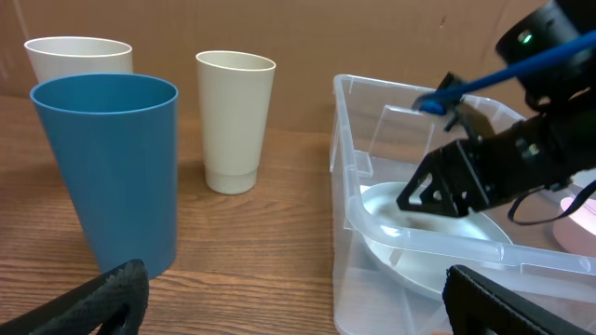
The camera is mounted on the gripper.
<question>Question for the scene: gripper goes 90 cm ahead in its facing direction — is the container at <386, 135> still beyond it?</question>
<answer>no</answer>
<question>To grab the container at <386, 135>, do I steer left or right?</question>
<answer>right</answer>
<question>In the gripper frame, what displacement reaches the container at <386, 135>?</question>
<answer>right by 14.5 cm, then down by 10.1 cm, then forward by 40.8 cm</answer>
